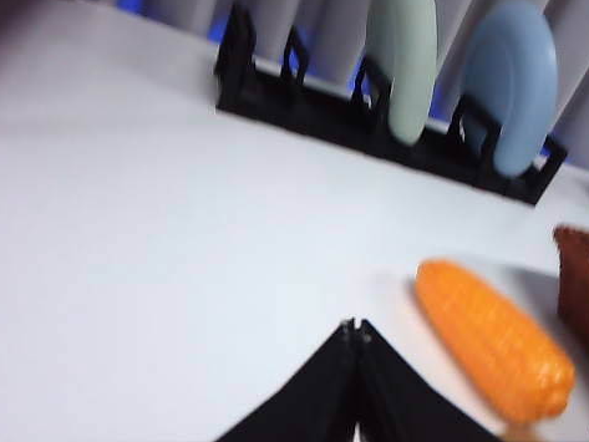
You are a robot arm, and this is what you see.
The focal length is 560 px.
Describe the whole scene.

A white tabletop fills most of the view, with a black rack at the back holding a pale green and a light blue plate-like item. An orange, corn-shaped object lies on the right, next to part of a reddish-brown object at the edge. Dark gripper fingers reach in from the bottom, and the picture is somewhat blurry.

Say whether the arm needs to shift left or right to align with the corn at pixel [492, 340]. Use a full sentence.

In the photo, the corn at pixel [492, 340] is found to the right of the gripper.

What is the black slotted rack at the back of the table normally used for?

It is normally used to hold plates or similar flat items upright.

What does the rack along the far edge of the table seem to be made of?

It seems to be made of black plastic or coated metal.

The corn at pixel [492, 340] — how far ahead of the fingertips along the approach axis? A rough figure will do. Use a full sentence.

Along where the gripper points, the separation between its tips and the corn at pixel [492, 340] is 7 inches.

